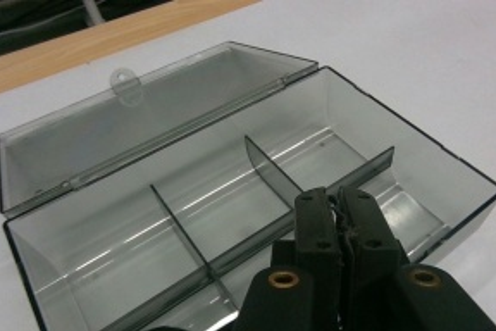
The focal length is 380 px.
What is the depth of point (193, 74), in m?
0.29
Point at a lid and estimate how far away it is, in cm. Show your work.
Pixel: (145, 116)
Edge pixels: (0, 179), (277, 52)
Size in the image = sqrt((277 - 0)^2 + (179 - 52)^2) = 305 px
Real size ≈ 21.1 cm
Depth = focal length * real size / size in the image = 380 * 21.1 / 305 = 26.3 cm
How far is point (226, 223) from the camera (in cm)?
20.8
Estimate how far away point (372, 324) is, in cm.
7.8
